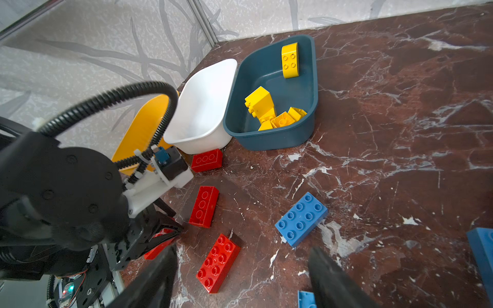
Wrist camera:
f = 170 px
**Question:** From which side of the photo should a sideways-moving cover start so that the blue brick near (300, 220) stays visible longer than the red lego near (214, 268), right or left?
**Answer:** left

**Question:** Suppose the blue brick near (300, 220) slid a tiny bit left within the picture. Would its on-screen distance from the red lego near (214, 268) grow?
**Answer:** no

